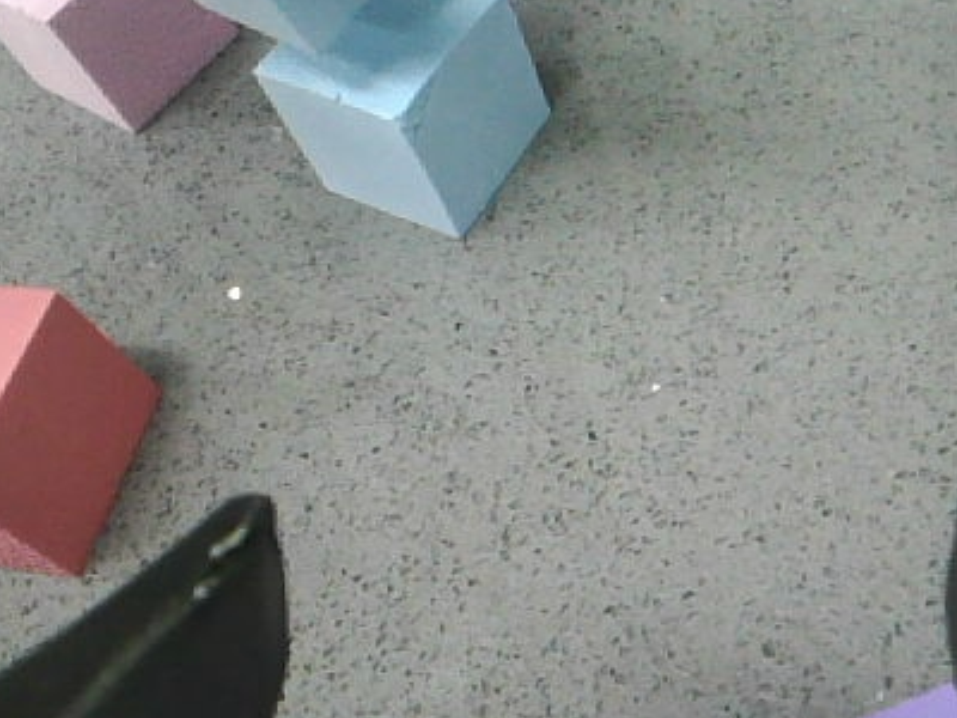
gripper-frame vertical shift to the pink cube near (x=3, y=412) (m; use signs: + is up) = -0.079
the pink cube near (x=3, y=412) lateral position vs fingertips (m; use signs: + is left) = +0.166
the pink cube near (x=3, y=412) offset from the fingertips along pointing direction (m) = 0.180
